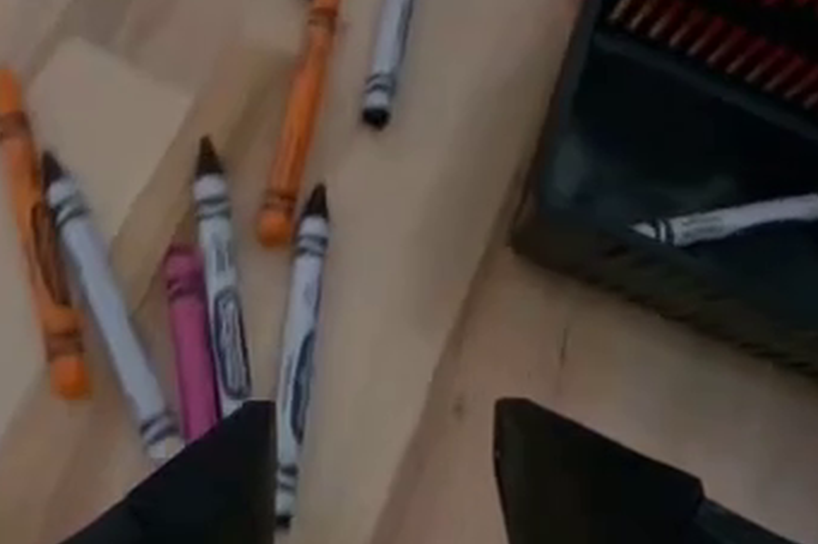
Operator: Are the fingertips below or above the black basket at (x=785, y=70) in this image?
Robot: below
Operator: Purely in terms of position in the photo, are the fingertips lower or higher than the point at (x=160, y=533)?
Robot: higher
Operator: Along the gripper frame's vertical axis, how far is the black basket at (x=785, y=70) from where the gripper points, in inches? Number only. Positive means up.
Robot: 1.6
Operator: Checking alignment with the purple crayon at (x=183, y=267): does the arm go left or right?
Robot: left
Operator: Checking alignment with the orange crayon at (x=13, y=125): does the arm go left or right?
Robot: left
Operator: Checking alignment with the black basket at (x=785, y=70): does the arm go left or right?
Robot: right
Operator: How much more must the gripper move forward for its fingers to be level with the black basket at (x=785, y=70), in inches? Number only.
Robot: 6.1
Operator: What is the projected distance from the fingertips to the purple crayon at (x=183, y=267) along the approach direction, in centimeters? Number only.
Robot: 9.5
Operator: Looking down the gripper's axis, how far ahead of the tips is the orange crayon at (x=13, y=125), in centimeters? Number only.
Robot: 11.0
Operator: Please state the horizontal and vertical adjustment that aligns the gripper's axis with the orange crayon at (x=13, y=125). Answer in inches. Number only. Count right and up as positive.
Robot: (-3.6, 1.2)
